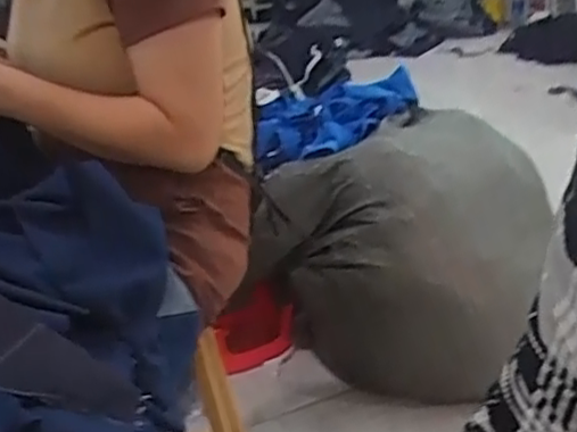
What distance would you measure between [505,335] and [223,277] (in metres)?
0.849

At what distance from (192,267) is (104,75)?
30.4cm

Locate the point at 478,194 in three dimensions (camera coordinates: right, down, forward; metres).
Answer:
(0.384, -0.043, 1.529)

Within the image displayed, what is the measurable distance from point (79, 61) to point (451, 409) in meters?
1.164

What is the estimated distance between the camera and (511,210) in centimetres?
155.6

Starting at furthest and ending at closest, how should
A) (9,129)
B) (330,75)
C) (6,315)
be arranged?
(330,75), (9,129), (6,315)

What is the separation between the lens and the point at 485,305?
154.8 centimetres

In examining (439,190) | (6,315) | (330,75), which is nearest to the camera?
(6,315)

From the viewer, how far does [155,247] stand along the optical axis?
0.739 meters

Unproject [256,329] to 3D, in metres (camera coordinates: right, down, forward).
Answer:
(-0.080, 0.285, 1.887)

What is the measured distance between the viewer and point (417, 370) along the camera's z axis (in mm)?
1568

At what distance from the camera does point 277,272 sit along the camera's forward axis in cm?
172.1

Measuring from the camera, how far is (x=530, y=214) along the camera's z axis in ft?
5.179

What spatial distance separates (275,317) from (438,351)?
0.500 m

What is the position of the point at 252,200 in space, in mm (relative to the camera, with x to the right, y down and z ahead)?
(-50, -21, 1020)

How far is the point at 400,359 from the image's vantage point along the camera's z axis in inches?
61.22

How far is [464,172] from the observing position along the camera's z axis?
1.544 m

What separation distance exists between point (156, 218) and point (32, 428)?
1.055 ft

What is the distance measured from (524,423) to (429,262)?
116.2cm

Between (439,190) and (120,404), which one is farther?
(439,190)

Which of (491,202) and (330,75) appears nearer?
(491,202)

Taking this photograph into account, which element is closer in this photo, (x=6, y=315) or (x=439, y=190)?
(x=6, y=315)

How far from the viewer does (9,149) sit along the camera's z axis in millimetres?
812
